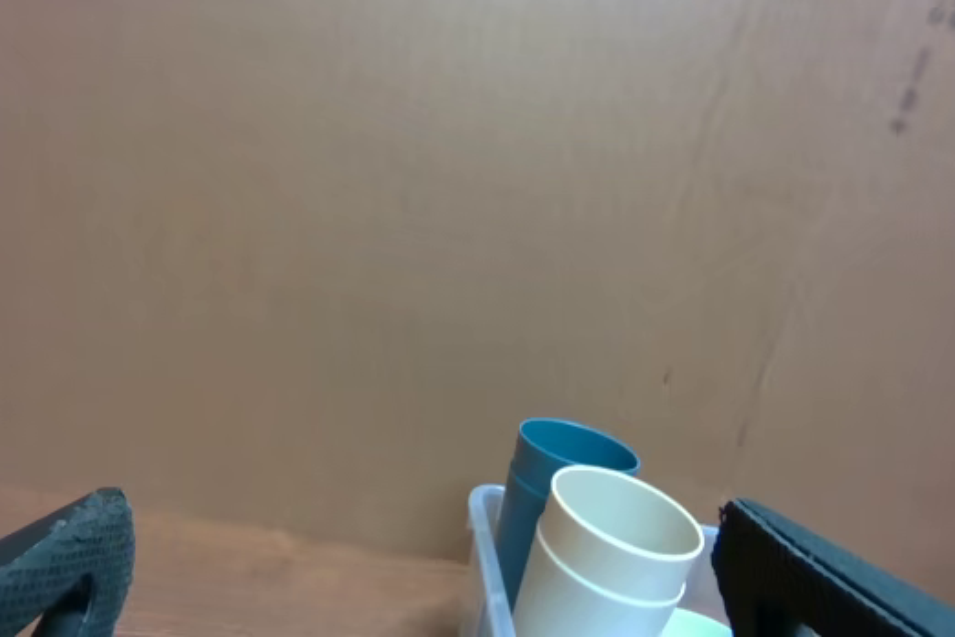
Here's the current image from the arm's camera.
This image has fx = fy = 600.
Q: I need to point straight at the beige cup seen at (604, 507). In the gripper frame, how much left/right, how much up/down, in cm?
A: Move the gripper 11.4 centimetres right and 21.3 centimetres down.
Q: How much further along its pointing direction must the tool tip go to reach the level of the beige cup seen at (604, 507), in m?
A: 0.219 metres.
